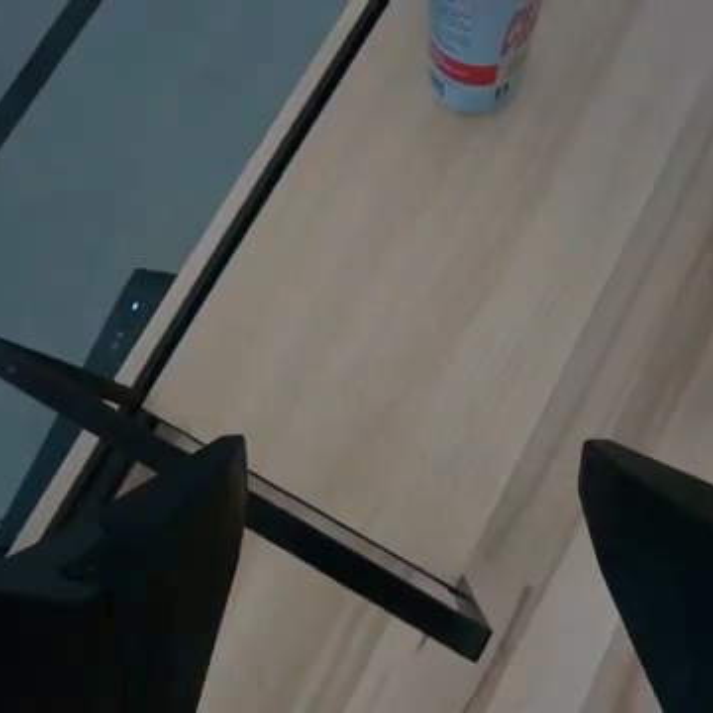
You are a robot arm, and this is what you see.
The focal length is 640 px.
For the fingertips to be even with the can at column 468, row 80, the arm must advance 281 millimetres.
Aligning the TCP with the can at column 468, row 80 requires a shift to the right.
